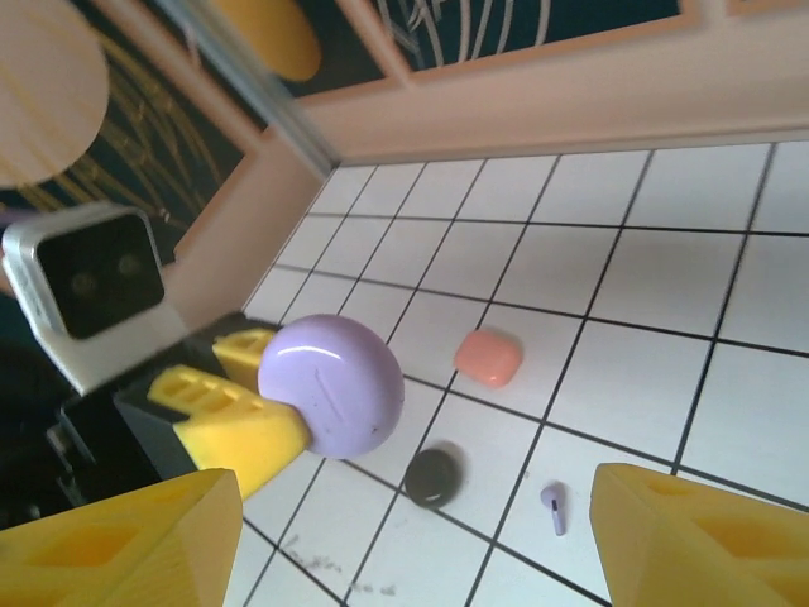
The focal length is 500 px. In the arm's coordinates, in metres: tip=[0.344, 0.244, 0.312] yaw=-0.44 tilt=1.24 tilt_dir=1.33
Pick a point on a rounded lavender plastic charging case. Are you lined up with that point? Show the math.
Rounded lavender plastic charging case: at (326, 366)
Spot straight below the gripper: below the image
Gap right in the image ≈ -0.037 m
Gap up in the image ≈ 0.050 m
Image right, in the arm's axes = (cos(yaw), sin(yaw)) = (cos(-0.44), sin(-0.44)) = (0.905, -0.426)
Image up, in the arm's axes = (-sin(yaw), cos(yaw)) = (0.426, 0.905)
Move = gap right × image right + gap up × image up = -0.037 × (0.905, -0.426) + 0.050 × (0.426, 0.905) = (-0.012, 0.061) m
Target = tip + move = (0.344, 0.244) + (-0.012, 0.061) = (0.332, 0.305) m
Length of the move = √((-0.012)² + 0.061²) = 0.062 m
Lined up (within 0.02 m)? 0.062 ≥ 0.02, so no
